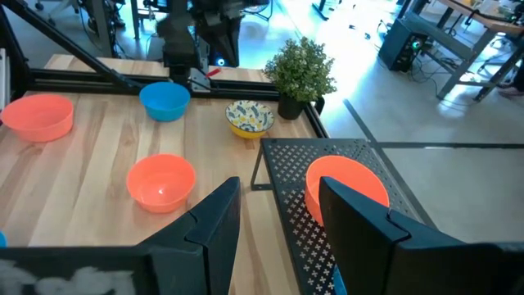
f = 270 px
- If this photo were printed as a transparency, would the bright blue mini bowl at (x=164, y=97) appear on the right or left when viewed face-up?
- Left
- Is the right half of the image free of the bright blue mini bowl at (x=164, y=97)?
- Yes
